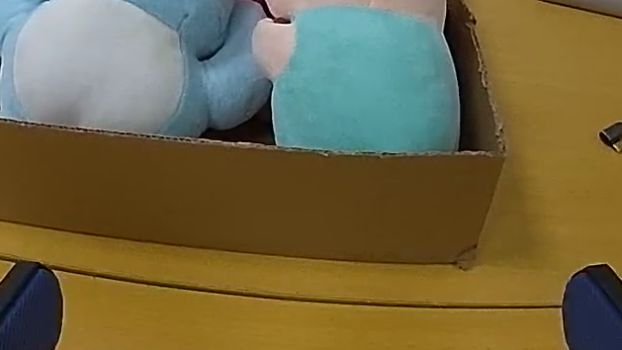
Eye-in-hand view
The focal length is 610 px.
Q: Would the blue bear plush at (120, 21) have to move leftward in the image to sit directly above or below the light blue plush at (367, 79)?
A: no
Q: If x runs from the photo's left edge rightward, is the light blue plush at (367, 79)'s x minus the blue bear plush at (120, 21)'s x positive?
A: yes
